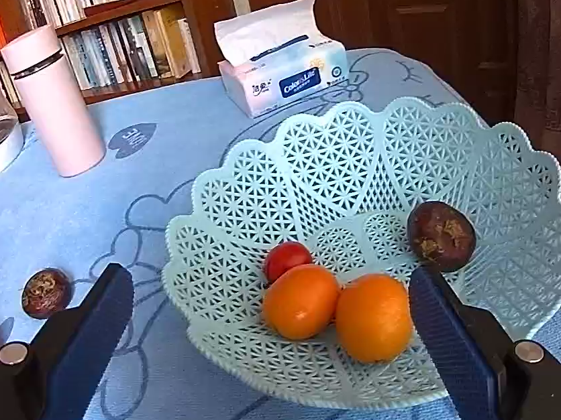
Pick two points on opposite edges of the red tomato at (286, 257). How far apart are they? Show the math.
True span ≈ 2.7 cm
Opposite edges: (264, 269), (305, 248)
Span in the image = √((305 - 264)² + (269 - 248)²) = 46 px
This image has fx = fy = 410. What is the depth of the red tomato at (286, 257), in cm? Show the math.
Distance from the camera = focal length · true span / span in the image = 410 · 2.7 / 46 = 24.1 cm
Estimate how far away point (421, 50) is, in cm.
109.5
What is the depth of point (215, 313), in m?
0.20
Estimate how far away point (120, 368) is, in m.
0.20
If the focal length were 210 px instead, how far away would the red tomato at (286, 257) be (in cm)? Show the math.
Distance from the camera = focal length · true span / span in the image = 210 · 2.7 / 46 = 12.3 cm
